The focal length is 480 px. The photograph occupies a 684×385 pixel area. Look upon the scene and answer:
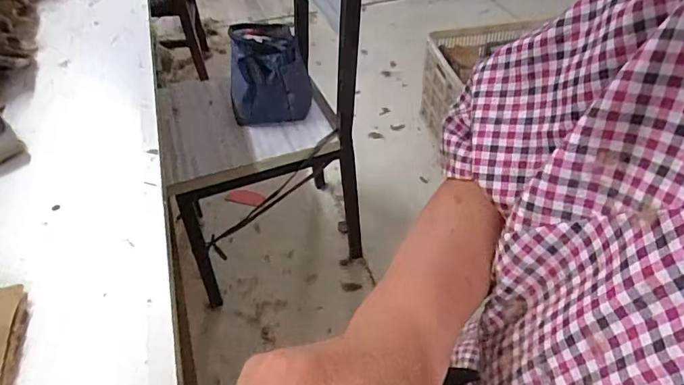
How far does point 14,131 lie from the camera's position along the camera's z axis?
561mm

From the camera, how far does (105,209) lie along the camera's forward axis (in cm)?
47.2

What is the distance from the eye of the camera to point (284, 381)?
183 mm

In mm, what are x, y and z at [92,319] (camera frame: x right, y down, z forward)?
(-197, 100, 382)

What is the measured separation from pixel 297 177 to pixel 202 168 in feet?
0.70

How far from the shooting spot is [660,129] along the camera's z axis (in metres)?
0.21

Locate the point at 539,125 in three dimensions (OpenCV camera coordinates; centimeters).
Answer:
(12.1, -4.1, 29.6)

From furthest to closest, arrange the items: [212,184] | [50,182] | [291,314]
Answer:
[291,314] → [212,184] → [50,182]

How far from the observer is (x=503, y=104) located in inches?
12.40

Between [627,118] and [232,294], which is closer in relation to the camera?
[627,118]

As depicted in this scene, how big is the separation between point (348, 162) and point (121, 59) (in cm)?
51.6

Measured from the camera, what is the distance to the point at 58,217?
0.47m

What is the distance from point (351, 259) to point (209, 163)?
480 millimetres

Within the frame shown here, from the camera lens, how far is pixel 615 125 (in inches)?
8.85

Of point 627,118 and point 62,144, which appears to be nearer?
point 627,118

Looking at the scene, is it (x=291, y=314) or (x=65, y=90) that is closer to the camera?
(x=65, y=90)

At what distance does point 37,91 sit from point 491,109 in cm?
59.7

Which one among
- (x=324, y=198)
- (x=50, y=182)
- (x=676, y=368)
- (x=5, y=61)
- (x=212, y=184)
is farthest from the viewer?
(x=324, y=198)

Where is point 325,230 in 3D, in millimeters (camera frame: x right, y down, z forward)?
(-46, 107, 1358)

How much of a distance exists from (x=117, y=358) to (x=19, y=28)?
0.62 m

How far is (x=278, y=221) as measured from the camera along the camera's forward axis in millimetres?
1371

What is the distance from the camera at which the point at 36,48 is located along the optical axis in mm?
713

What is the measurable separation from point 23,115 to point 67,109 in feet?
0.16
